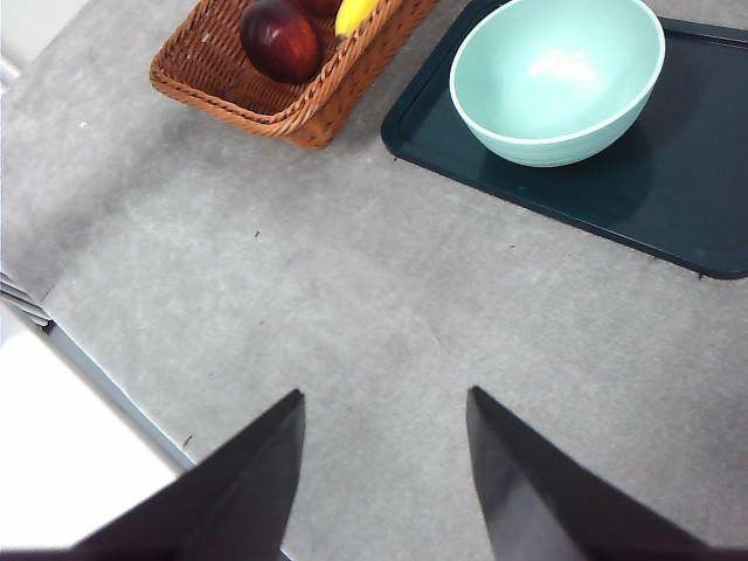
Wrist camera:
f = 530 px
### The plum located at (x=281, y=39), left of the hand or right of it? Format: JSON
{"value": "left"}

